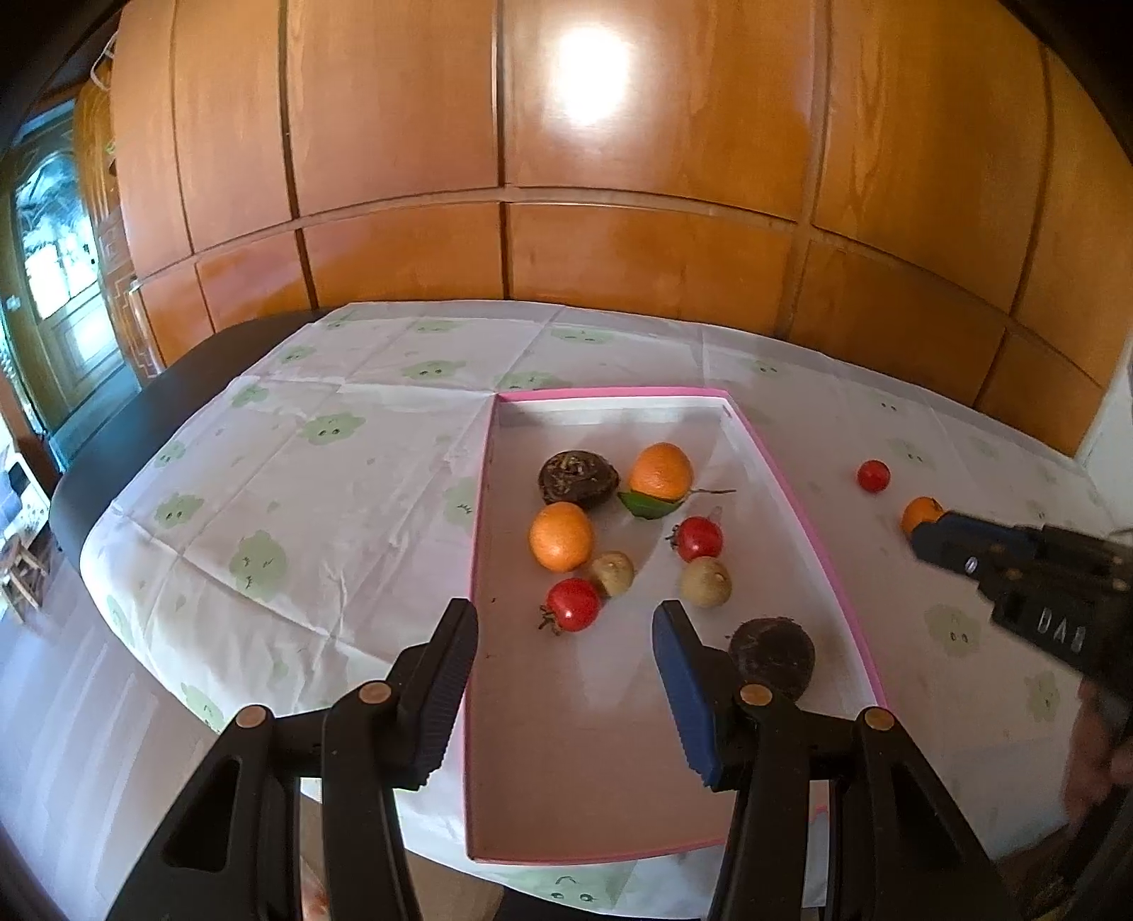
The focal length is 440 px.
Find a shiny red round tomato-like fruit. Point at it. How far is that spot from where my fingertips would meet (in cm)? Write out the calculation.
Where the fingertips would meet: pixel (563, 607), depth ≈ 13.1 cm
Shiny red round tomato-like fruit: pixel (694, 538), depth ≈ 23.3 cm
Ahead = object depth − fingertip depth = 23.3 − 13.1 = 10.2 cm
Right of the fingertips ≈ 7.2 cm
Down from the fingertips ≈ -1.0 cm
Distance = √(ahead² + right² + down²) = √(10.2² + 7.2² + (-1.0)²) = 12.5 cm
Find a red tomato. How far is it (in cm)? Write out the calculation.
Position in the image: (572, 606)
Edge pixels: (545, 601), (599, 609)
Size in the image = √((599 − 545)² + (609 − 601)²) = 55 px
True size ≈ 2.6 cm
Distance from the camera = focal length × true size ÷ size in the image = 440 × 2.6 ÷ 55 = 20.8 cm
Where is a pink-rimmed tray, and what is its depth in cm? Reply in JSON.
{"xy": [576, 769], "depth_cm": 16.4}
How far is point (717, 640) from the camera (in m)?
0.21
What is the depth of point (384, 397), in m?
0.39
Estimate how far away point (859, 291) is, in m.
0.43
